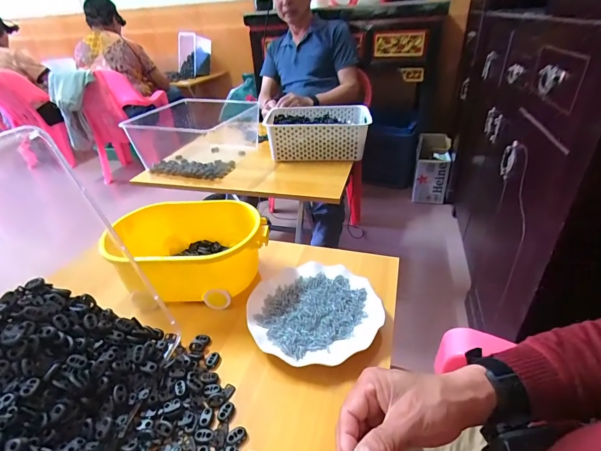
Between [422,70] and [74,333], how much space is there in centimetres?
179.8

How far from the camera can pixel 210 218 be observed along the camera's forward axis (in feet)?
1.945

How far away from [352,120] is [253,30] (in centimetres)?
81.5

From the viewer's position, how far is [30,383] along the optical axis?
0.337m

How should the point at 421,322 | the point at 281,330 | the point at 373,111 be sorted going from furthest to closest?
the point at 373,111
the point at 421,322
the point at 281,330

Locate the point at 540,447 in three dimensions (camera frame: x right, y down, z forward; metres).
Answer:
(0.210, 0.194, 0.292)

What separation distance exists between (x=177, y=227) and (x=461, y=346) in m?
0.489

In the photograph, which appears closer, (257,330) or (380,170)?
(257,330)

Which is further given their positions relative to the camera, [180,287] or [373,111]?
[373,111]

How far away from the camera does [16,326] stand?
1.206 feet

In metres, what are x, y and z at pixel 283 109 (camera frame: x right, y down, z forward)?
(-0.056, -0.377, 1.085)

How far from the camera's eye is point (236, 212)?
1.918 ft

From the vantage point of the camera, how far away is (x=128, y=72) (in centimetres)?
194.7

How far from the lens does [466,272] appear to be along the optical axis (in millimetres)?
1301

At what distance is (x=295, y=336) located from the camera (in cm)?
43.6

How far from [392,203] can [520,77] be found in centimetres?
84.2

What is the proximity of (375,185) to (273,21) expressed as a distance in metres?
0.921

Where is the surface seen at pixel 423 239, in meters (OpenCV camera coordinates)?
(0.548, 0.060, 1.486)

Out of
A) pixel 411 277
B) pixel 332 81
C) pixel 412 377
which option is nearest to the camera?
pixel 412 377

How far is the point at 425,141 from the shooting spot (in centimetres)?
175.2

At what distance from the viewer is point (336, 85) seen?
145.0cm

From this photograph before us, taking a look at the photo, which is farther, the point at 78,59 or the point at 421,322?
the point at 78,59

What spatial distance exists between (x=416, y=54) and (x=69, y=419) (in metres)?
1.831
